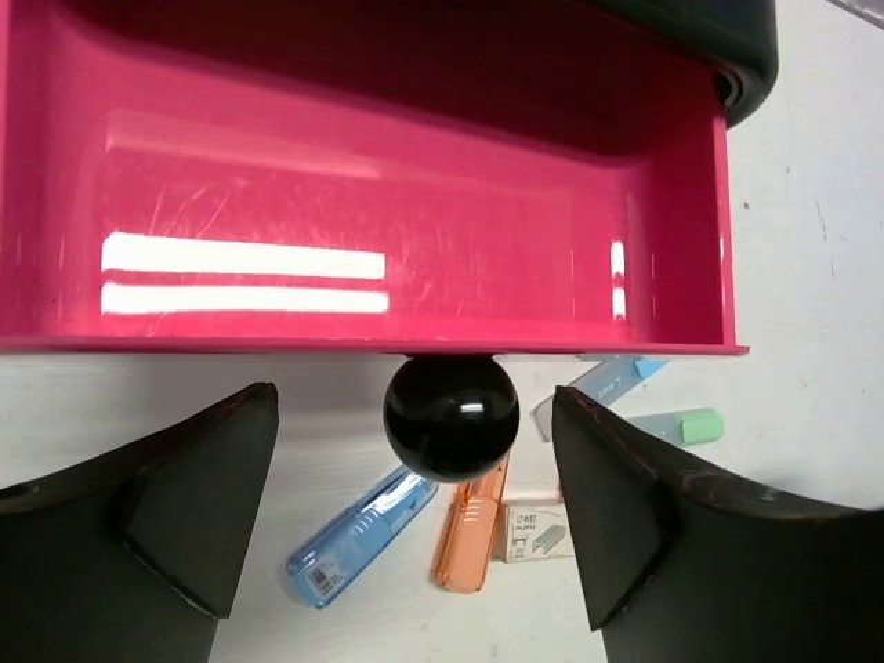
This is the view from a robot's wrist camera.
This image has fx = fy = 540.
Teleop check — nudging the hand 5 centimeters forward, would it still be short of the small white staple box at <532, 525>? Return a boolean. false
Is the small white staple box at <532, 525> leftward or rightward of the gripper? right
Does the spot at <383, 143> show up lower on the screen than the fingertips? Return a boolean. false
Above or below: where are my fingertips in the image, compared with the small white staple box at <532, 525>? above
